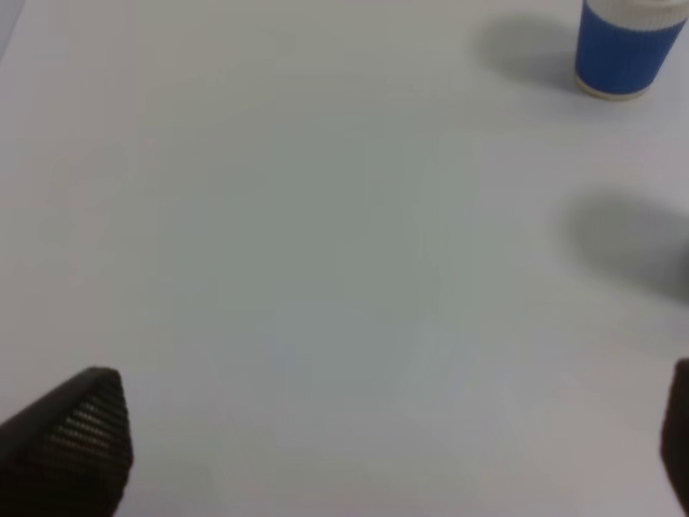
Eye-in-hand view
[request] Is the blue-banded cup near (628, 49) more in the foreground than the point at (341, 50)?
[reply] Yep
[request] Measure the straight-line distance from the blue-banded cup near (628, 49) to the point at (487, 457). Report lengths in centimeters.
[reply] 25.6
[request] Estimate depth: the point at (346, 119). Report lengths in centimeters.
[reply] 45.4
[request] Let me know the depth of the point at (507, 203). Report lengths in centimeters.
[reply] 40.1
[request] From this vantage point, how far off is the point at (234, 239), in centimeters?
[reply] 40.4
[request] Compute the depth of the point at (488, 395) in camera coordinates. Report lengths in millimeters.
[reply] 330
